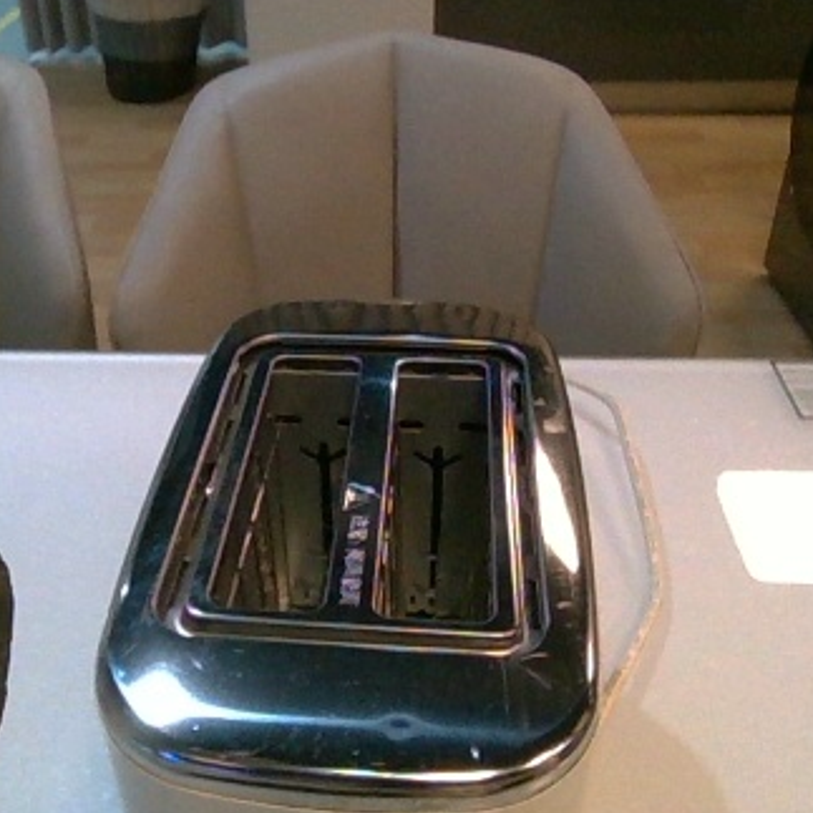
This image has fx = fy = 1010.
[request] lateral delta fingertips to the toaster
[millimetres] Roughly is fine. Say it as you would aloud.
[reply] Left by four millimetres
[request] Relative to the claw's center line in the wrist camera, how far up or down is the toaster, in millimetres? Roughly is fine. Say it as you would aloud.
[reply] Down by one hundred forty-eight millimetres
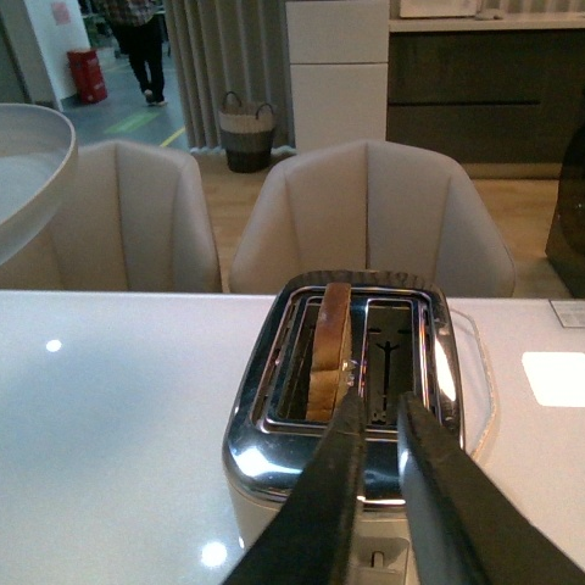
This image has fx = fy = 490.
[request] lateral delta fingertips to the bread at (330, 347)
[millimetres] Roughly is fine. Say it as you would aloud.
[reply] Left by fourteen millimetres
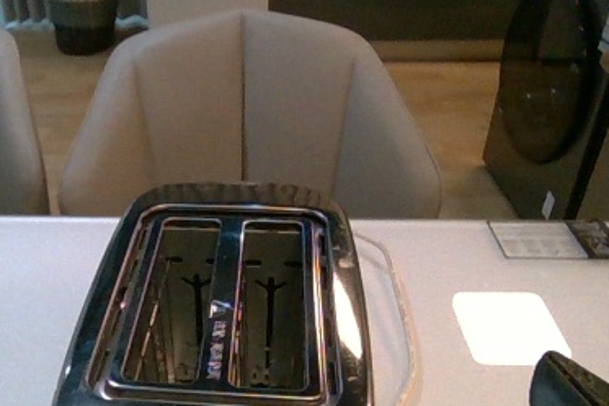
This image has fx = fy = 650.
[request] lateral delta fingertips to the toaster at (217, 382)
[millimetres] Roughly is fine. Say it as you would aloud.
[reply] Left by four millimetres
